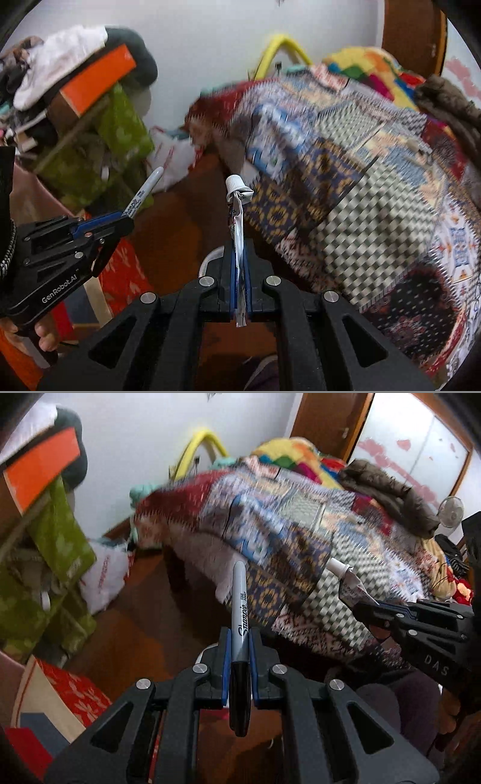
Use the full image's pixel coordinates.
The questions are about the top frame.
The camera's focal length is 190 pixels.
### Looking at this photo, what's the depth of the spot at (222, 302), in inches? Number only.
3

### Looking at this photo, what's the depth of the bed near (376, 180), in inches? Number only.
10

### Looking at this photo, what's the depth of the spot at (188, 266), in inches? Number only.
28

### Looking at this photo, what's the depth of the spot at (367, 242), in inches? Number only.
10

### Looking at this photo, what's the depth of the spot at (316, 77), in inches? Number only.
22

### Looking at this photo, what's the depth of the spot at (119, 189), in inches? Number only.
28

